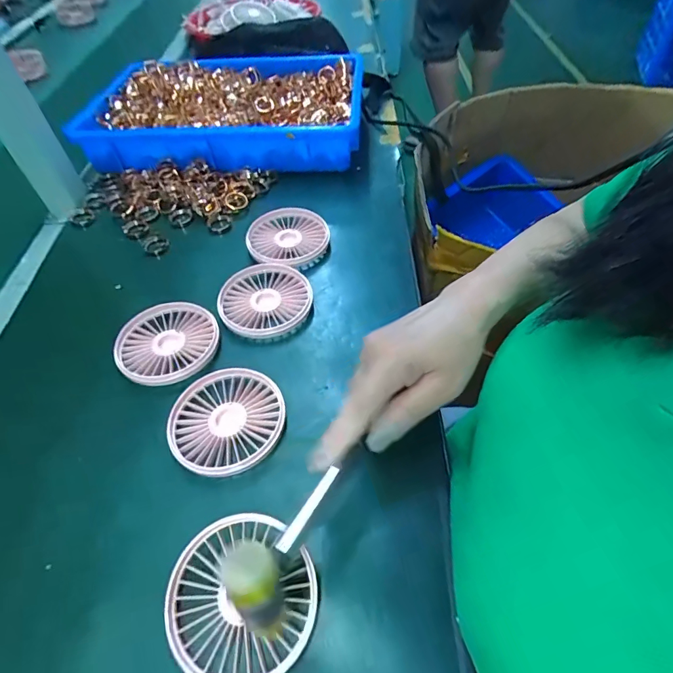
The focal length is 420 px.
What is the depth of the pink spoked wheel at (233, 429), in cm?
33.0
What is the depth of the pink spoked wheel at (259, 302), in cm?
40.9
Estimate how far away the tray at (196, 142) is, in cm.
59.9
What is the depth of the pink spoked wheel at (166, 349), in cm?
37.8
